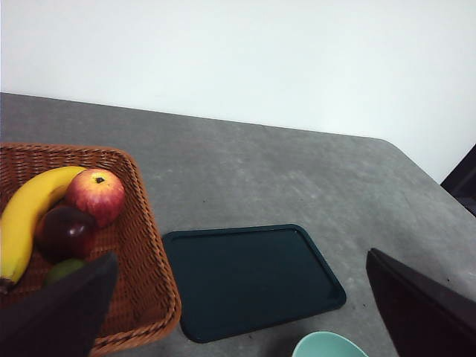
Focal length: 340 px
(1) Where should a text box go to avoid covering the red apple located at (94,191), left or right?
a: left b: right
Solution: b
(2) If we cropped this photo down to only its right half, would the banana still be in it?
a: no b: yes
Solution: a
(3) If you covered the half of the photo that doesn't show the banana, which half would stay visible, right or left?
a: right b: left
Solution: b
